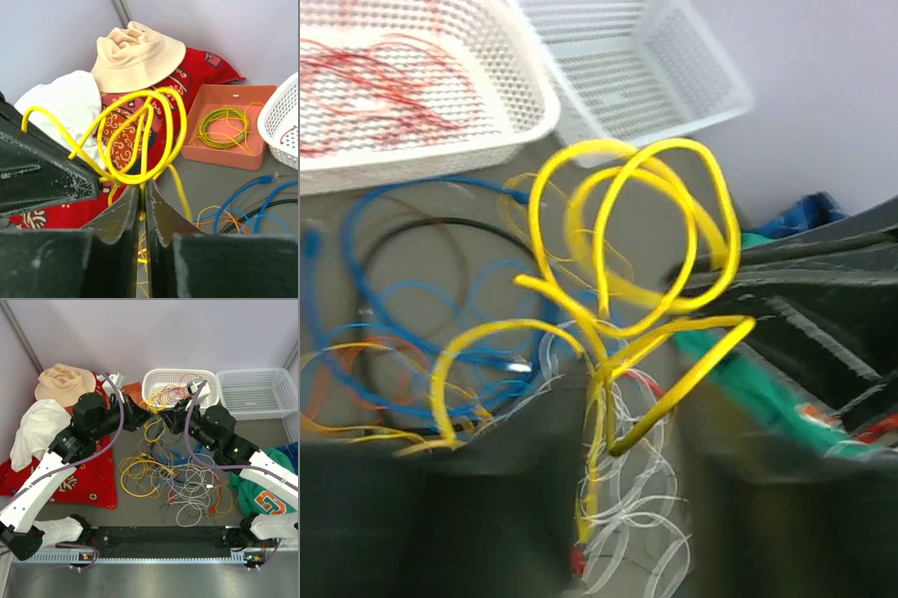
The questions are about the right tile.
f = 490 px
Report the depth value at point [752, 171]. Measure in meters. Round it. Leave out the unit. 0.82
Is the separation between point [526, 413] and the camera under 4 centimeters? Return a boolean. False
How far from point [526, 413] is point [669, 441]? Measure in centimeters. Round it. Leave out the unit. 51
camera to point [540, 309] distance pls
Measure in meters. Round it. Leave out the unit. 0.56
